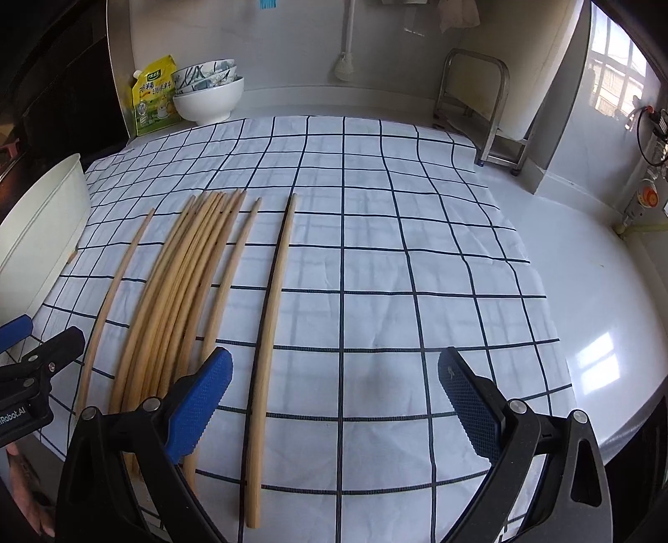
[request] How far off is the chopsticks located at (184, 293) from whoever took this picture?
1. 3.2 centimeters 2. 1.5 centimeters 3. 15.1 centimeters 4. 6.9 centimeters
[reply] 3.
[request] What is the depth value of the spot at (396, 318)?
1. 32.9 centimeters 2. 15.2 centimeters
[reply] 2.
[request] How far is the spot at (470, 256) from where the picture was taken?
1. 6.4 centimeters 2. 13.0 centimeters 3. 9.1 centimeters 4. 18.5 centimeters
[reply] 4.
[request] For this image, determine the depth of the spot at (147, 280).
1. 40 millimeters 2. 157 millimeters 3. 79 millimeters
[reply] 2.
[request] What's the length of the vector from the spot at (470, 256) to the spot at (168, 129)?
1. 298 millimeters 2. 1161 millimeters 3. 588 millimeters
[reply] 3.
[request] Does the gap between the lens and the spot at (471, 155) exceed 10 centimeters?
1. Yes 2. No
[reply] 1.
